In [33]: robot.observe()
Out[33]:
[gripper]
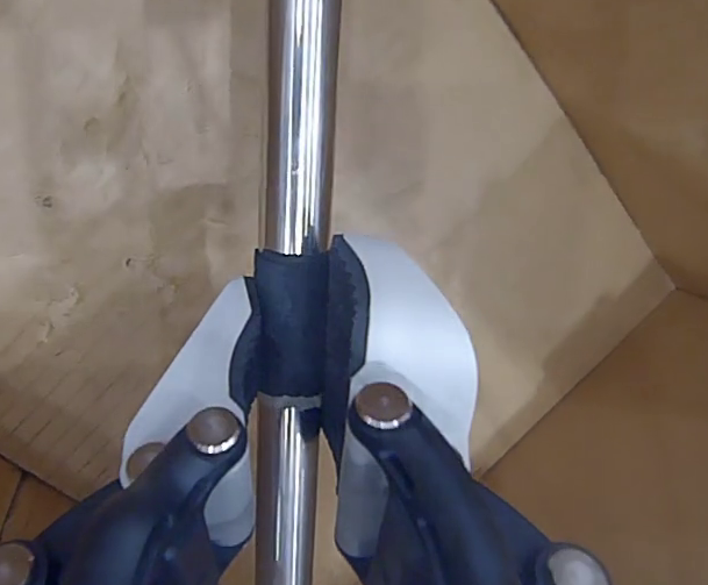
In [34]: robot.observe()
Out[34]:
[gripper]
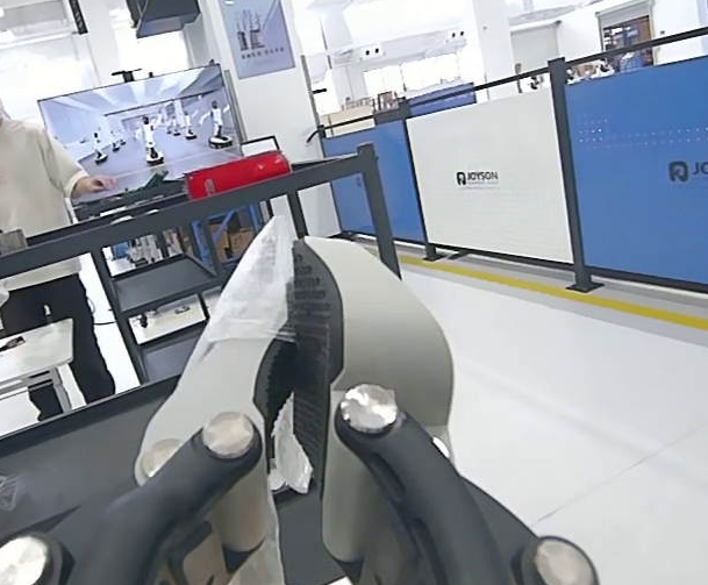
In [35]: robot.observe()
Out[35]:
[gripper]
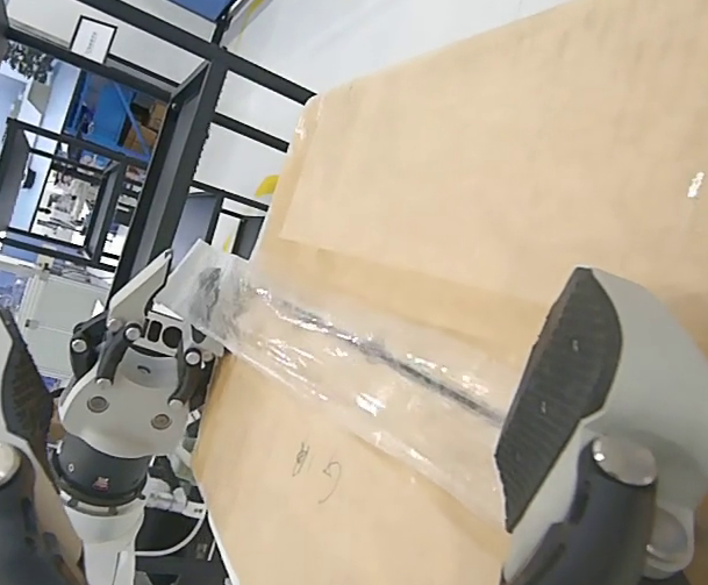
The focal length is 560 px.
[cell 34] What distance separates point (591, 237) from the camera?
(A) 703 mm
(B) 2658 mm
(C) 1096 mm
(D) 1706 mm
B
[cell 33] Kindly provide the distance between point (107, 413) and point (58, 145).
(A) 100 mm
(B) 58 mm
A
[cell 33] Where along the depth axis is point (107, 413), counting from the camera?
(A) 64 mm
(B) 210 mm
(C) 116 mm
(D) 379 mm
B
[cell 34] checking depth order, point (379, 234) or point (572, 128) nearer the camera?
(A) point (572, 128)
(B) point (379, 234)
B
